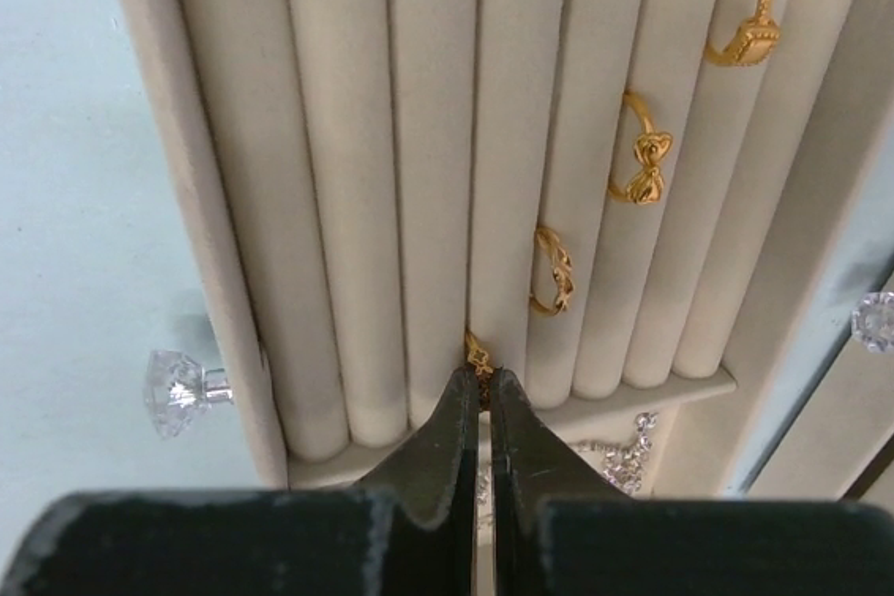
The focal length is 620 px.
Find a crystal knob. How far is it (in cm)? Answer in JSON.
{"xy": [179, 389], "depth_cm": 12.4}
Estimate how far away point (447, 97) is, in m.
0.11
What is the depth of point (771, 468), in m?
0.25
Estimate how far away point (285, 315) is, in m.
0.12
